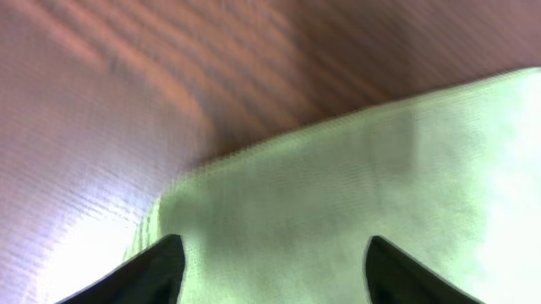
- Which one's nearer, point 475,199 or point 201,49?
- point 201,49
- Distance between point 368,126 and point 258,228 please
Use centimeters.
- 8.5cm
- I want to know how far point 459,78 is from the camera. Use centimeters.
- 16.9cm
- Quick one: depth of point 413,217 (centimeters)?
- 16.3cm
